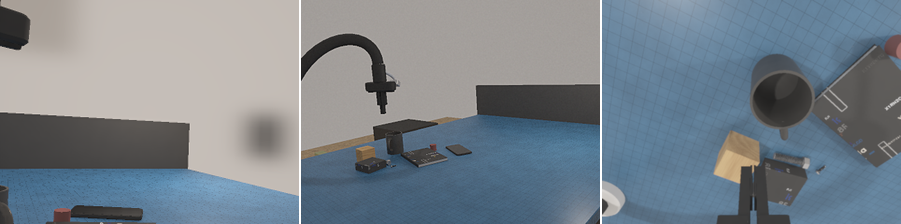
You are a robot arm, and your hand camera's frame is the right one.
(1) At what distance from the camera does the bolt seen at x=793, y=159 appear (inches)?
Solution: 13.7 in
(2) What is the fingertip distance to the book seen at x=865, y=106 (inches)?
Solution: 9.3 in
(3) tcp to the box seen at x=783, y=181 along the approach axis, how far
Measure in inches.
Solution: 5.5 in
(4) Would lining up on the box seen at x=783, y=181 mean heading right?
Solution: Yep
